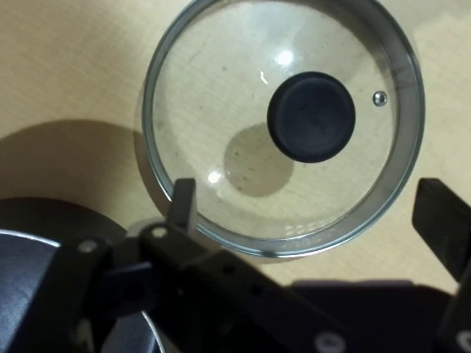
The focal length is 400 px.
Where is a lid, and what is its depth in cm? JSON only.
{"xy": [282, 116], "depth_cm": 24.8}
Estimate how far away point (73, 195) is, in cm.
31.0
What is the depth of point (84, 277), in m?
0.10
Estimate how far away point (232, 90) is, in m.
0.32
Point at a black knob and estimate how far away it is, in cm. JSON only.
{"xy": [311, 106], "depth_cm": 24.9}
